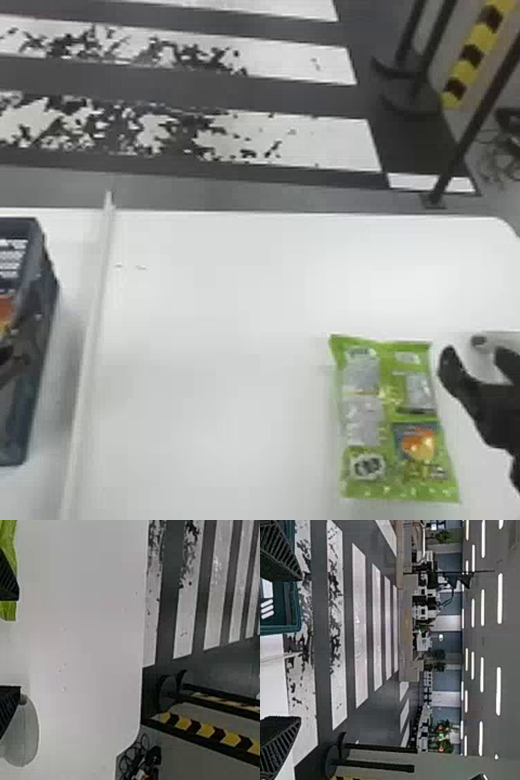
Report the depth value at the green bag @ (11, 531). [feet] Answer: 0.8 ft
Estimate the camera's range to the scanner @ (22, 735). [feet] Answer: 0.9 ft
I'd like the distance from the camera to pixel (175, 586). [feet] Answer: 7.6 ft
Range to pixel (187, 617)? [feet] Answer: 8.5 ft
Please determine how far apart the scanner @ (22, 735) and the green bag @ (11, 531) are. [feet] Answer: 0.6 ft
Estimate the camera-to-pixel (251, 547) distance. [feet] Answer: 13.4 ft
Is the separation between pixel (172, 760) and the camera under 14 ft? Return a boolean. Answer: True
